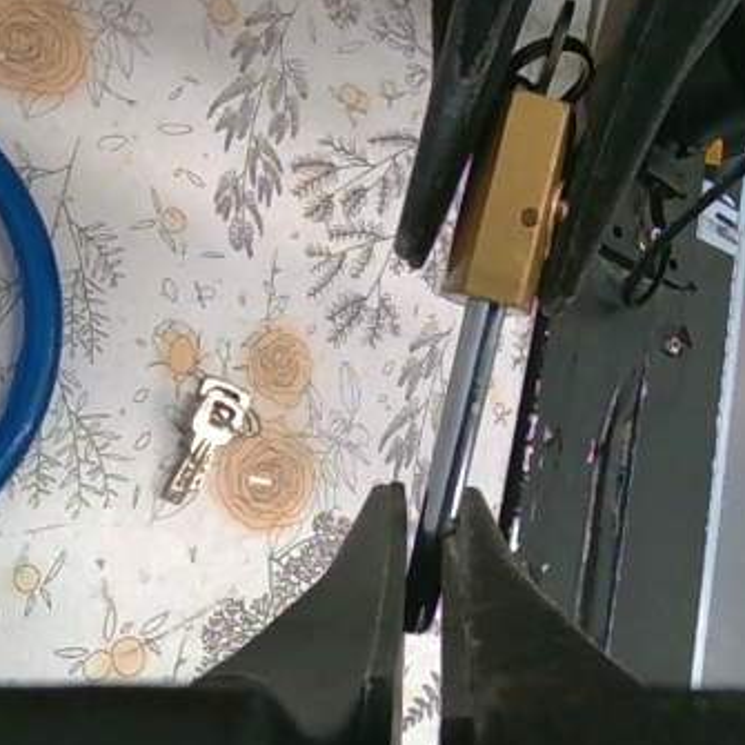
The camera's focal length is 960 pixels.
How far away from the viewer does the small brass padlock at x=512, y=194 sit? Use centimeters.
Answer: 11.6 centimeters.
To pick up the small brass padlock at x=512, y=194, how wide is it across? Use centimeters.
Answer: 1.1 centimeters.
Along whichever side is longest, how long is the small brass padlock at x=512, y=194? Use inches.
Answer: 1.0 inches.
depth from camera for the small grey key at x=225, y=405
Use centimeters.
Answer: 33.9 centimeters.
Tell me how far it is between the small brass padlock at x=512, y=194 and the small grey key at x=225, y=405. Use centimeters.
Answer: 24.1 centimeters.
